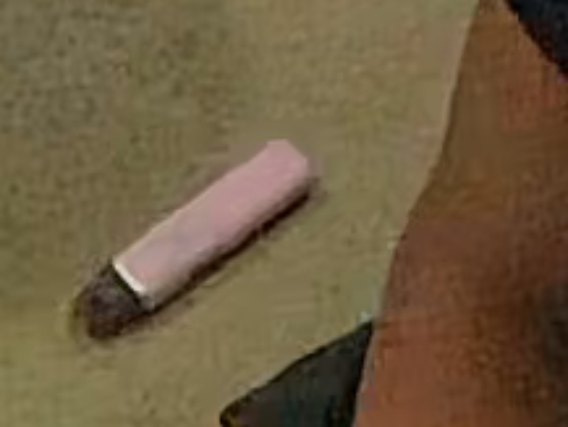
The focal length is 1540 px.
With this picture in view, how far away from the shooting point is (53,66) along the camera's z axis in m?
0.680

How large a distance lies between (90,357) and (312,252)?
9.9 centimetres

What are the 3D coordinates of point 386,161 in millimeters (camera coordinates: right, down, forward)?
(43, -22, 641)

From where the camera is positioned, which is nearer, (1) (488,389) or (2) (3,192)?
(1) (488,389)

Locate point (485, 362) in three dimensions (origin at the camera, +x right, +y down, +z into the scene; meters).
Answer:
(0.055, 0.041, 0.416)

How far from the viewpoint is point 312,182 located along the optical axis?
2.088 ft

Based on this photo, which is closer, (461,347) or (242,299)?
(461,347)

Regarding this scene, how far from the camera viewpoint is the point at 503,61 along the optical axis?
0.396 metres

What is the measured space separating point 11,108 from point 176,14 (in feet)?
0.272

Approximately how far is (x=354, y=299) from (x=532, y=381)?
8.31 inches

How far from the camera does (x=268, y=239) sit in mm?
629

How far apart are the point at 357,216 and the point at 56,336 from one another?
0.131 metres

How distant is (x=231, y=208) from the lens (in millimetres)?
629

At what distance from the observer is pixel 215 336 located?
617 millimetres

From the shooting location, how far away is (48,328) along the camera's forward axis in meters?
0.619

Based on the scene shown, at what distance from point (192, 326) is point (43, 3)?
6.54 inches

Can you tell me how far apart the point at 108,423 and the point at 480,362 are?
0.229 metres

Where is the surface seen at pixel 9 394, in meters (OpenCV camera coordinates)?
(-0.107, 0.071, 0.607)

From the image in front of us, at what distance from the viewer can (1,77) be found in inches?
26.68

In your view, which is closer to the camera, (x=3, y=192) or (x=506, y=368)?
(x=506, y=368)

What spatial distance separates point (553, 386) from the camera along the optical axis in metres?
0.416
